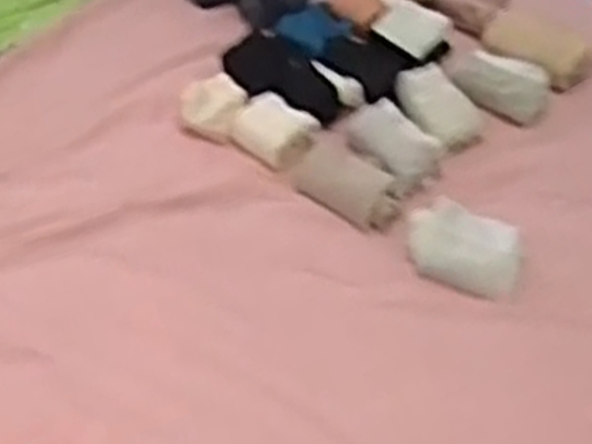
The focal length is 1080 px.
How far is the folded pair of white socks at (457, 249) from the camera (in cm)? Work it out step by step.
Endpoints: (406, 223), (521, 271)
Actual size ≈ 11.7 cm
Apparent size = √((521 - 406)² + (271 - 223)²) = 125 px
Distance from the camera = focal length · actual size / apparent size = 1080 · 11.7 / 125 = 101.1 cm
